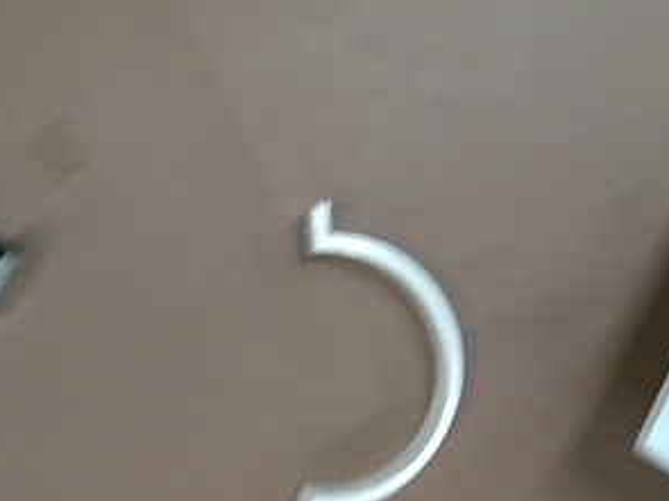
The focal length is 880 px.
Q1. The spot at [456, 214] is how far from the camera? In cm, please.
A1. 54.6

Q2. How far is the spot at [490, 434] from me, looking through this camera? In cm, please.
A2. 54.2

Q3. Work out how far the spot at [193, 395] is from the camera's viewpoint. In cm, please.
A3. 50.5

